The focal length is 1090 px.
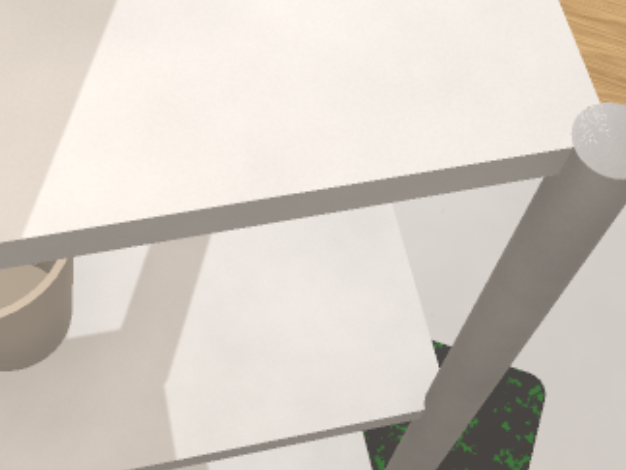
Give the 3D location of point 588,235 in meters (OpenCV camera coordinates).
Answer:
(0.071, 0.000, 0.281)

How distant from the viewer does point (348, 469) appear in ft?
2.142

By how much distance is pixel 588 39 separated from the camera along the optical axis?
1.583 m

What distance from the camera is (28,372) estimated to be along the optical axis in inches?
17.46

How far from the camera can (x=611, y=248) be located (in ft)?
2.444

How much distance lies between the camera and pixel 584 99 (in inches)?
10.33

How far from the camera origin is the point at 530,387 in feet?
2.288

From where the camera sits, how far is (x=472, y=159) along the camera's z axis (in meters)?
0.253

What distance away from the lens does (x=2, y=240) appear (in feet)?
0.772

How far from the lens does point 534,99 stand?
0.261 meters
